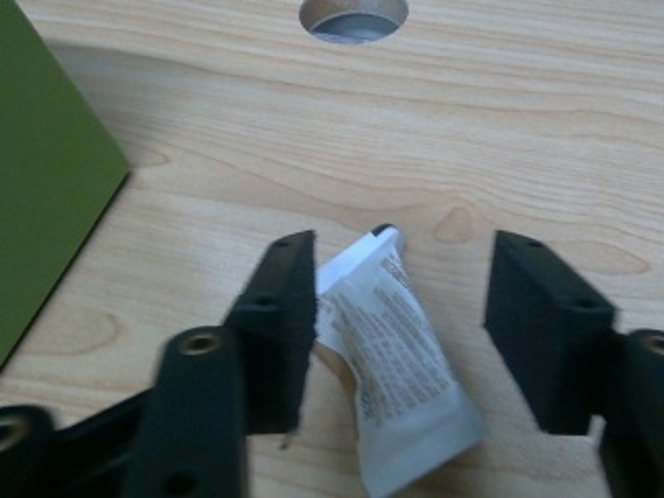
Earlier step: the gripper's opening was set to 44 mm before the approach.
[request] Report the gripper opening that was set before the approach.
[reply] 44 mm
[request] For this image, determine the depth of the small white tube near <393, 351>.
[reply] Approx. 4.2 in.
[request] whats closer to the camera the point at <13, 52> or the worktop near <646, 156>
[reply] The point at <13, 52>.
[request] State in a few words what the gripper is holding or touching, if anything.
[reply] Nothing yet
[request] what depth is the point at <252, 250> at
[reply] Approx. 5.7 in.
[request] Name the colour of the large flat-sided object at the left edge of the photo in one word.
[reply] Green
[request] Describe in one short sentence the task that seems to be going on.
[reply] The gripper seems to be moving in to pick up a small printed packet.
